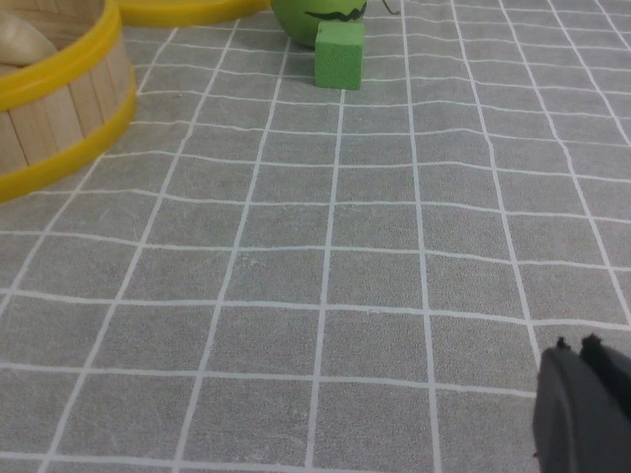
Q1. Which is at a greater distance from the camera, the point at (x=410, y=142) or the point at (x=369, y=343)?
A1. The point at (x=410, y=142)

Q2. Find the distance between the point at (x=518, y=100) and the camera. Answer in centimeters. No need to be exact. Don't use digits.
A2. Forty-three centimetres

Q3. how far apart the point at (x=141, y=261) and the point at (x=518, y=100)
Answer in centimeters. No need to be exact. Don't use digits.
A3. Twenty-nine centimetres

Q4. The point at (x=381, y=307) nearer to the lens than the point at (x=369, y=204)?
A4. Yes

